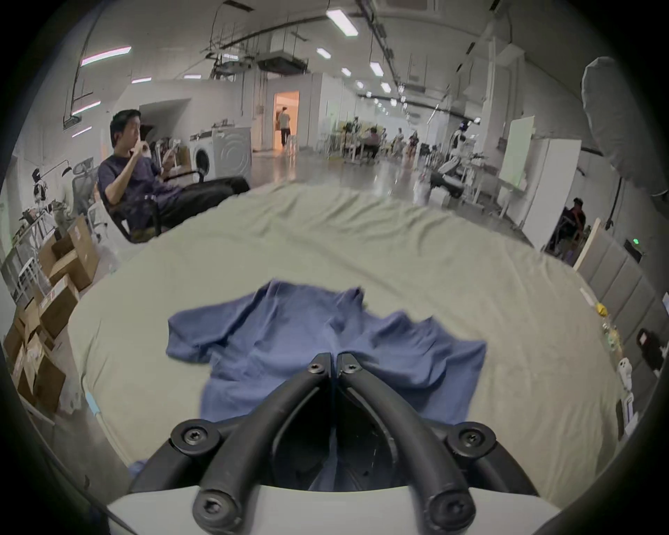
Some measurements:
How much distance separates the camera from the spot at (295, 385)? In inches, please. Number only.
2.9
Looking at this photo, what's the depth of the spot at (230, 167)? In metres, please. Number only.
1.878
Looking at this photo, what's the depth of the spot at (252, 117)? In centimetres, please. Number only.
501.9
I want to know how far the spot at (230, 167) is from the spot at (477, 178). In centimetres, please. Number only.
435.6
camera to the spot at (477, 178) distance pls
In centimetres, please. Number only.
309.4
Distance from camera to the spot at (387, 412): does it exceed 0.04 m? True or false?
True
